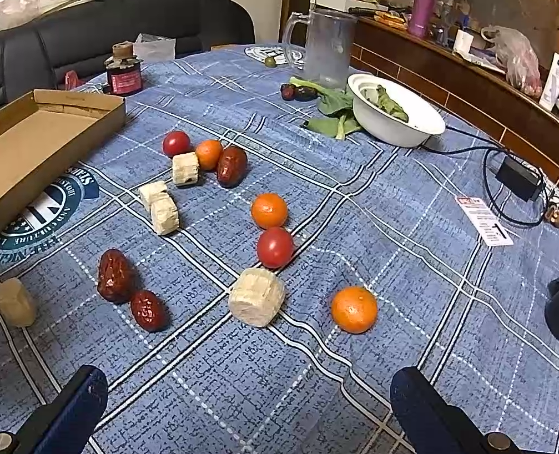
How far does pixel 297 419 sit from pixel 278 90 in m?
0.510

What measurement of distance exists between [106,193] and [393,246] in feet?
0.933

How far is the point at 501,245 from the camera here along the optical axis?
33.8cm

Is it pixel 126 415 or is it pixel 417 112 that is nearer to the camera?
pixel 126 415

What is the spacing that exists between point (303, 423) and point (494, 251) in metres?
0.287

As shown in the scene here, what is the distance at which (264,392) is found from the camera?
19.4 cm

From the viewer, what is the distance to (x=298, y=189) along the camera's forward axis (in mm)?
351

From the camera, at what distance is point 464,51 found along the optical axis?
2.815ft

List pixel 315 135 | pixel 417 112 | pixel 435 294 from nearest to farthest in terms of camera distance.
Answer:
pixel 435 294 < pixel 315 135 < pixel 417 112

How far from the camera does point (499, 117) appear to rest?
76.2 cm

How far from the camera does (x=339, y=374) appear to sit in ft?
0.684

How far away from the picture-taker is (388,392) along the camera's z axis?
20.3cm

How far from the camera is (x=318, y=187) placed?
0.349 metres

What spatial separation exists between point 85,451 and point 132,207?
222 millimetres

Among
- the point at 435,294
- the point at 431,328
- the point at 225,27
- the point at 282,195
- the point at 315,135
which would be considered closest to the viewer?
the point at 431,328

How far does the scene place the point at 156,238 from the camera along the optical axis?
27.8 centimetres

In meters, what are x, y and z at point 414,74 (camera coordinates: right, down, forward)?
(0.428, -0.484, 0.939)

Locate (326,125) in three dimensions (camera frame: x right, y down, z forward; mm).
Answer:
(67, -143, 464)

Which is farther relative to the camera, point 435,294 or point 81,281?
point 435,294

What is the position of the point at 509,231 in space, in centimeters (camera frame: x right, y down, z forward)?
(29.3, -0.5, 36.3)

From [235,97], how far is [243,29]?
1.130 metres

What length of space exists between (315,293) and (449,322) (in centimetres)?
12.0

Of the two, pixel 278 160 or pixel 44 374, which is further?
pixel 278 160
